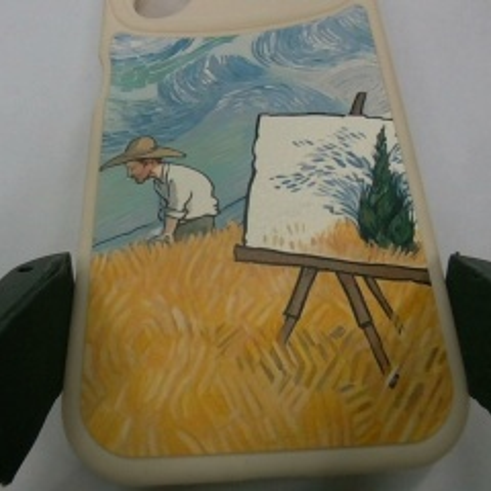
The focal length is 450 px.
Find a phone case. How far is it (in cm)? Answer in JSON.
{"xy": [264, 363], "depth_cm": 8.0}
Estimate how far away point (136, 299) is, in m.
0.085
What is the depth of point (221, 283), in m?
0.086
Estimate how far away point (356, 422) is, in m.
0.076
